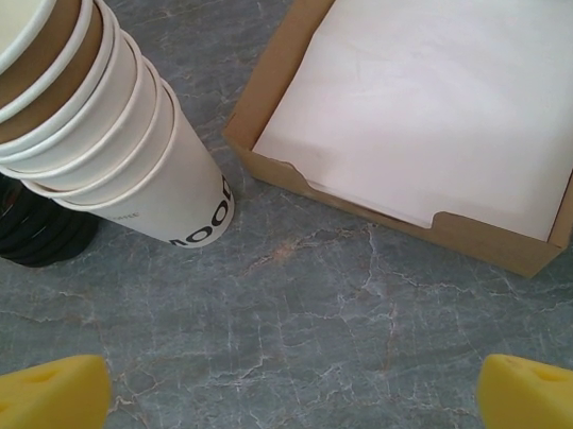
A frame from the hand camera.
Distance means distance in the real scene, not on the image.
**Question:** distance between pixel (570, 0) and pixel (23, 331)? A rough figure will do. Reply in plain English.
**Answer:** I'd say 47 centimetres.

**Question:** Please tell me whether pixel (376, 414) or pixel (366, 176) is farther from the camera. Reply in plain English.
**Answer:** I'd go with pixel (366, 176).

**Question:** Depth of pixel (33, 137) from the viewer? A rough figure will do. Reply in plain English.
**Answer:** I'd say 16 centimetres.

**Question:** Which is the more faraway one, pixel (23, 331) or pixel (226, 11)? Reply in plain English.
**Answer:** Pixel (226, 11) is the farther one.

